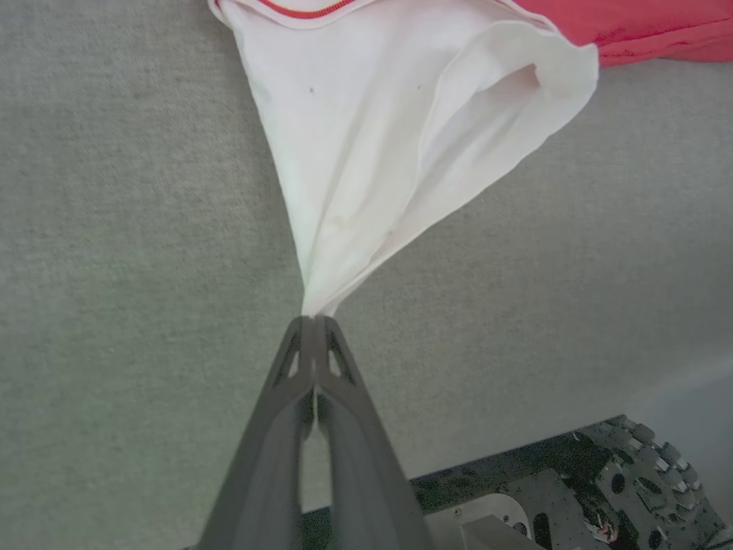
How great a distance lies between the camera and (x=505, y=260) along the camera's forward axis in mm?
172

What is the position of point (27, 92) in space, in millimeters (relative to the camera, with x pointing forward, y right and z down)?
(116, -122, -66)

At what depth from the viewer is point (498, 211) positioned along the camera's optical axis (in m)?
0.17

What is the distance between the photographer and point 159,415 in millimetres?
133

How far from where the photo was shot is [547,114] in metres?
0.18

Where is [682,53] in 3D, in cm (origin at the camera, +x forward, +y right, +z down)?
(19.9, 16.2, -11.3)

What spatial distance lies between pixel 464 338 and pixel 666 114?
6.25 inches

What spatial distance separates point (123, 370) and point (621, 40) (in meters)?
0.27

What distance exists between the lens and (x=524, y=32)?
6.43 inches

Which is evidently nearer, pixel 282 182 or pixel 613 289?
pixel 282 182

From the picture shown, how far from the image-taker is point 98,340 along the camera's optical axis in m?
0.13

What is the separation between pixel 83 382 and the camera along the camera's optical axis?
0.409 ft

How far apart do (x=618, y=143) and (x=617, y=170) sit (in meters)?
0.01

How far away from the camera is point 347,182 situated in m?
0.14

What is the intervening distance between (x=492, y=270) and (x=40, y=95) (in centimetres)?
19.1

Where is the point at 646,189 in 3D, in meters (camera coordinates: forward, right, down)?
(0.196, 0.137, -0.042)

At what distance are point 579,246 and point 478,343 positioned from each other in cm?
6.7

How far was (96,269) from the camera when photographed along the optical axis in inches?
4.90

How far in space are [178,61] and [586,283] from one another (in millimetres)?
200

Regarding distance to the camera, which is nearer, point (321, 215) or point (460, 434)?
point (321, 215)

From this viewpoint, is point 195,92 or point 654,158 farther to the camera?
point 654,158
